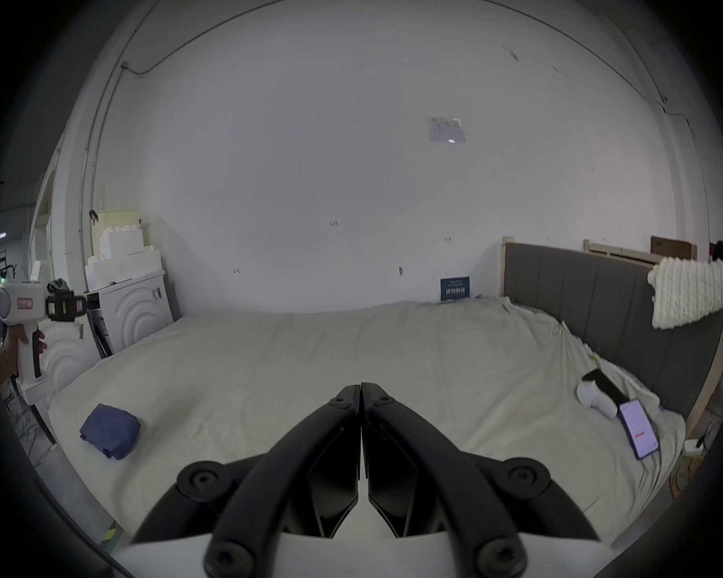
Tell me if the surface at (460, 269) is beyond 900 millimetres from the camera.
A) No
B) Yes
B)
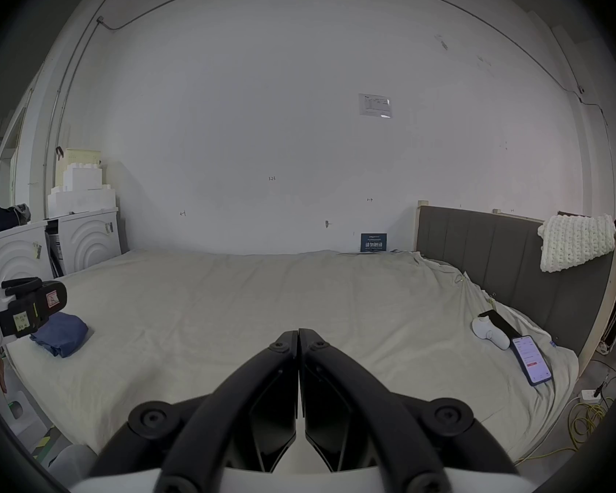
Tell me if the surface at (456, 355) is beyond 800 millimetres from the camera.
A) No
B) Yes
A)
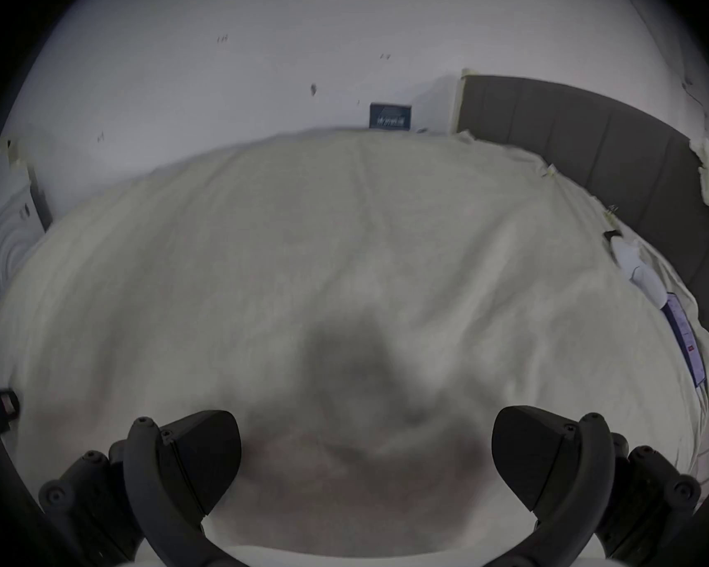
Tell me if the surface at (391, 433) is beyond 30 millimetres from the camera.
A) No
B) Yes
B)
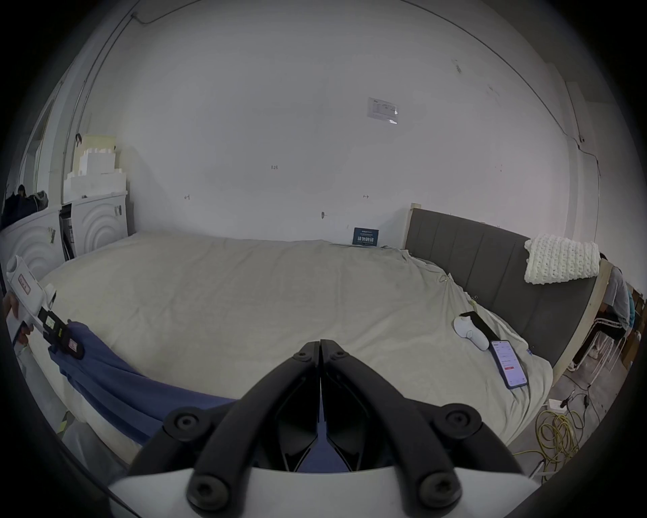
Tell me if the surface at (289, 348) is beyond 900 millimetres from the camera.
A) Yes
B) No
B)
